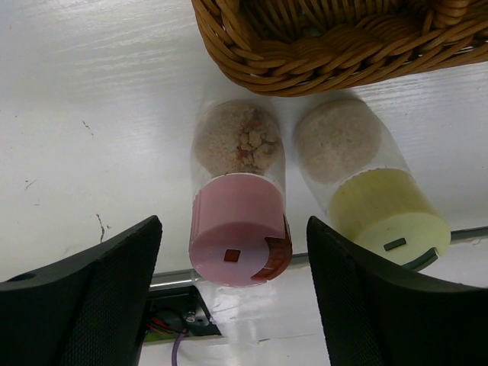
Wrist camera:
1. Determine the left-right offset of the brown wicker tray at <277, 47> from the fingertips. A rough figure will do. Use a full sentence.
The lateral move that lines the hand up with the brown wicker tray at <277, 47> is 2cm to the right.
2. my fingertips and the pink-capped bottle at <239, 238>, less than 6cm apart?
yes
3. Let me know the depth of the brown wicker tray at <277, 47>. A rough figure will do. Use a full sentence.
The camera's distance to the brown wicker tray at <277, 47> comes out to 14cm.
